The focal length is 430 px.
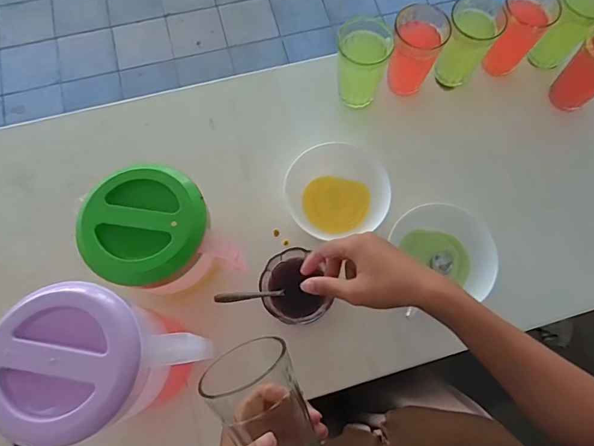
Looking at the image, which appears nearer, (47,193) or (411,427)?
(411,427)

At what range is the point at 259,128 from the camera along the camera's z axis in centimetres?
68.6

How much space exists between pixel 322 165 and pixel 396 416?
0.352 m

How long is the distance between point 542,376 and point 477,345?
0.055 meters

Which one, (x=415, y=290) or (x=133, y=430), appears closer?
(x=415, y=290)

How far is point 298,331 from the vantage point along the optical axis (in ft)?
1.820

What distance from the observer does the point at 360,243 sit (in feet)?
1.357

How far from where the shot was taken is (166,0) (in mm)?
1792

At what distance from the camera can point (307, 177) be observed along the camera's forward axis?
25.79 inches

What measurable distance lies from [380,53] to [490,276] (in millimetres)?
349

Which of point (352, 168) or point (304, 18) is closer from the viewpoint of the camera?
point (352, 168)

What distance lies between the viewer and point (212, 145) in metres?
0.677

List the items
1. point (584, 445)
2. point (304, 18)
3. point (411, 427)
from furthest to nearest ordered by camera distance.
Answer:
1. point (304, 18)
2. point (411, 427)
3. point (584, 445)

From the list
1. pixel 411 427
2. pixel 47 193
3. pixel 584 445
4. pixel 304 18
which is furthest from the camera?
pixel 304 18

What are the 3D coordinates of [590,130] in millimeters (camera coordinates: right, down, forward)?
(491, -155, 688)

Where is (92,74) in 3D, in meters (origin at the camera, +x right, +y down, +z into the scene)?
(-0.775, -0.571, 1.675)

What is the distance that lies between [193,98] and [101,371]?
1.549 ft

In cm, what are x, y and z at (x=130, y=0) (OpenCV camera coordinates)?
(-69.2, -92.9, 181.1)

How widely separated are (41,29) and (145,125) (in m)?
1.471

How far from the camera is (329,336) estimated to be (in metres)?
0.570

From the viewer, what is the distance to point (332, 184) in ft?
2.098

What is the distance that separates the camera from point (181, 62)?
1.712 meters

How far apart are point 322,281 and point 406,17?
42.3 centimetres
